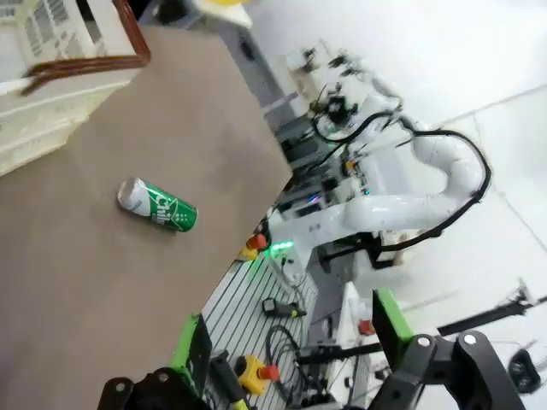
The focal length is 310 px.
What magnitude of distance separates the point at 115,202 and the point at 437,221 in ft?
2.890

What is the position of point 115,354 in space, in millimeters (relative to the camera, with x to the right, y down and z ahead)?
(-222, 180, 351)

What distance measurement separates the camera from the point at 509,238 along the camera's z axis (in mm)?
3215

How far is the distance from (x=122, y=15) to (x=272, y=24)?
437.5cm

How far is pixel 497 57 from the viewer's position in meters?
3.052

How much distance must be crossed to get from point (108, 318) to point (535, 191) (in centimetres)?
502.7

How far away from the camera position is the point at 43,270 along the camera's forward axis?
0.292 metres

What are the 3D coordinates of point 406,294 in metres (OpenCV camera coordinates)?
(1.675, 0.962, 3.773)

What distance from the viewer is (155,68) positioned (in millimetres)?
573

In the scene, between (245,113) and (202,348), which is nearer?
(202,348)

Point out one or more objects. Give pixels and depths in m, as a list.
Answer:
- Shopping basket [43,119]: 0.220 m
- green can [157,207]: 0.451 m

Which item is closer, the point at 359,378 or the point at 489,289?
the point at 359,378

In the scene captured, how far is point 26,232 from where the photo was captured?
28.2 cm

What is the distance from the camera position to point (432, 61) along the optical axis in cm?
344.0

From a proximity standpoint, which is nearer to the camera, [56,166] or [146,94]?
[56,166]

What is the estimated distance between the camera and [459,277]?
3.378m

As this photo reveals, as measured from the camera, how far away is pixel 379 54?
3611mm

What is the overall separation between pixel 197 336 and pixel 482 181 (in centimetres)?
97.6
